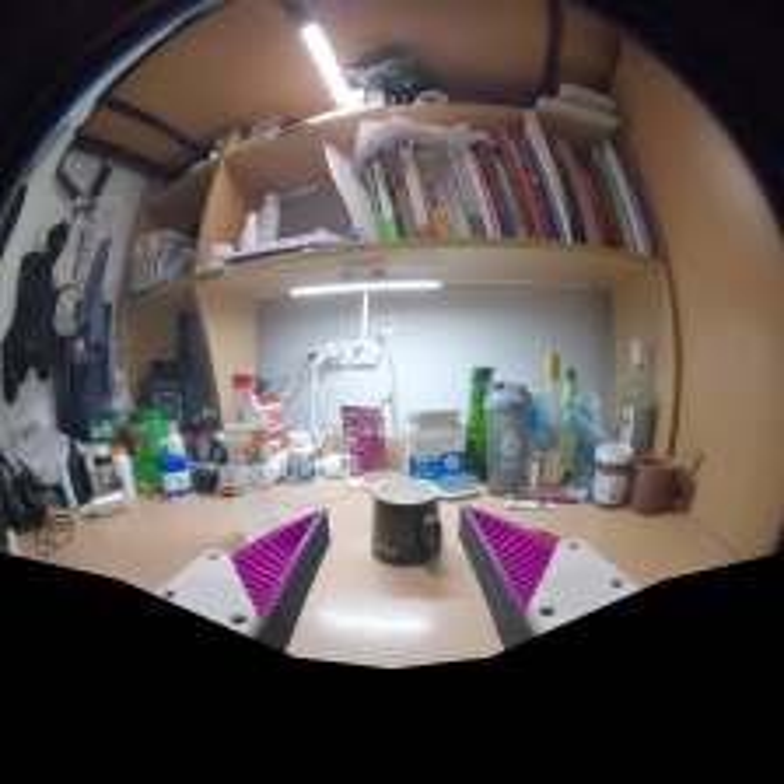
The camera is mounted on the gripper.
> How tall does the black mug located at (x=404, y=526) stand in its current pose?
about 9.0cm
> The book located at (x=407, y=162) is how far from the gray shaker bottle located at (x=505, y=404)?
about 51.5cm
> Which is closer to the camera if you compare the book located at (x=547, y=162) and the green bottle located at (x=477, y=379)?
the book
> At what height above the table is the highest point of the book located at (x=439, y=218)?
about 68.3cm
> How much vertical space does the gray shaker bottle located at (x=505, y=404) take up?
about 21.1cm
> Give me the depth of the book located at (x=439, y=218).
about 49.6cm
